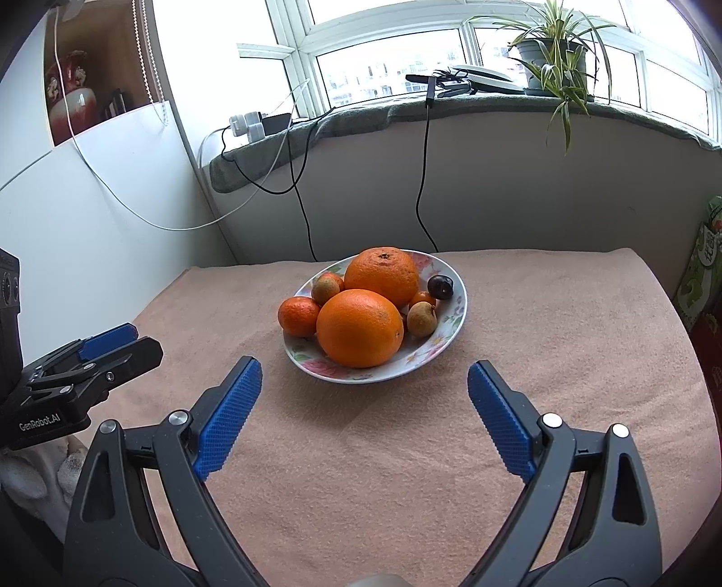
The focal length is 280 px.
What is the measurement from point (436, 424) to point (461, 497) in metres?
0.062

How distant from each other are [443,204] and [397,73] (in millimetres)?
927

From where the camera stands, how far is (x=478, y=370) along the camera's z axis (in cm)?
10.1

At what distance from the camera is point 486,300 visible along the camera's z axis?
27.2 cm

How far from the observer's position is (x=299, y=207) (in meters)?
0.526

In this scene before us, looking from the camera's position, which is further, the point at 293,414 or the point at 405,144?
the point at 405,144

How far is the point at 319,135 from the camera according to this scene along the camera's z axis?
1.371ft

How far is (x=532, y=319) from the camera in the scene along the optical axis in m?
0.234

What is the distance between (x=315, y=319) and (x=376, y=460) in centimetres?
13.2

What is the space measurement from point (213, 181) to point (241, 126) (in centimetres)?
14.4

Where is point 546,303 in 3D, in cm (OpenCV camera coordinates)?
(19.0, 1.9, 24.3)

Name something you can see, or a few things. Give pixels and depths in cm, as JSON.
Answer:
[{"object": "flowered plate", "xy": [455, 312], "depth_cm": 23.4}, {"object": "dark cherry", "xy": [440, 287], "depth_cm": 24.8}]

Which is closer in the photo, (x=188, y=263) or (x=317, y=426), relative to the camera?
(x=317, y=426)

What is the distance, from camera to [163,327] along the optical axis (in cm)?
38.3

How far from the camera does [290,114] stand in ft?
1.658

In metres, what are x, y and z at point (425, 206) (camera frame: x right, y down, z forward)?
(0.108, -0.136, 0.459)

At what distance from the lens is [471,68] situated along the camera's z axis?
1.939ft

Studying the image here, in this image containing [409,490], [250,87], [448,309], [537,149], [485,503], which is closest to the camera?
[485,503]
